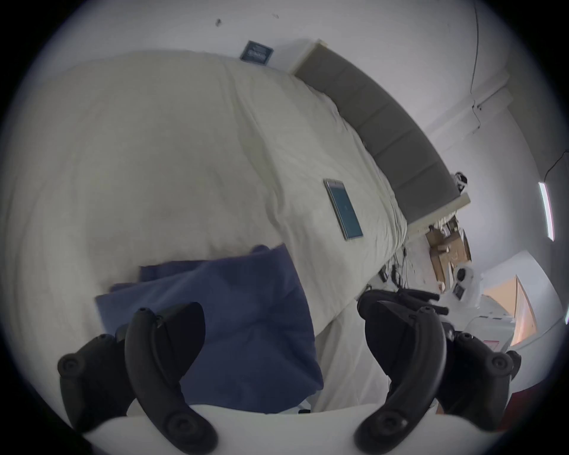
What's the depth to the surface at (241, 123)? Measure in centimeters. 32.3 cm
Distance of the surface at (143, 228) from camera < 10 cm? no
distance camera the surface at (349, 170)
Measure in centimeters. 50.9 cm
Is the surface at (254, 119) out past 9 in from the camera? yes
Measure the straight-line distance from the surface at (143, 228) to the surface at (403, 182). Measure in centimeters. 81.1 cm
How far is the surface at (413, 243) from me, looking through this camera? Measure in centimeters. 208.3 cm
